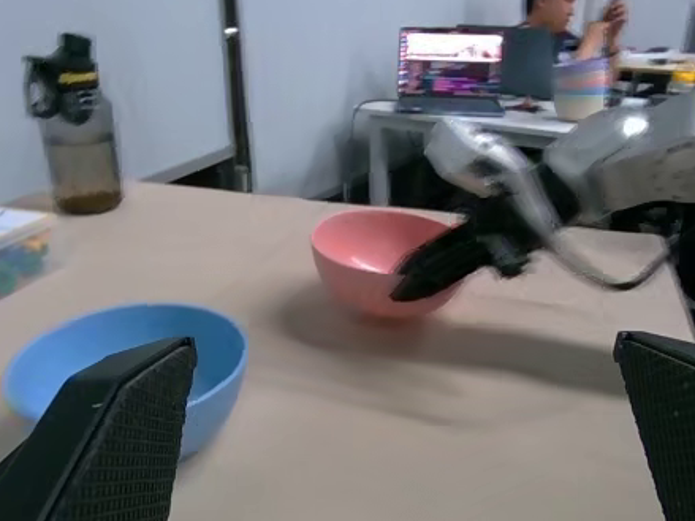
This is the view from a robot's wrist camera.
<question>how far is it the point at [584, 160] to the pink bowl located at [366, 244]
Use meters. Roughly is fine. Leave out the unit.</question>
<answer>0.23</answer>
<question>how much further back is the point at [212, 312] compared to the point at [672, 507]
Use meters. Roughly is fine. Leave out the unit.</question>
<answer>0.33</answer>
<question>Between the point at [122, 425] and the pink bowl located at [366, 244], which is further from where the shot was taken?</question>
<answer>pink bowl located at [366, 244]</answer>
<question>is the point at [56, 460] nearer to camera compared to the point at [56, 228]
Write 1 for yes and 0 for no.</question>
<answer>1</answer>
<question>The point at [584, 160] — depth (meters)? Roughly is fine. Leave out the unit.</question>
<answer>0.41</answer>
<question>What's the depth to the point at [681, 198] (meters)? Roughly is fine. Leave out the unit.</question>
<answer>0.39</answer>
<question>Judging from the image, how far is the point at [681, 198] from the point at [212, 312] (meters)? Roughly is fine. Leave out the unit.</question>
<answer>0.31</answer>
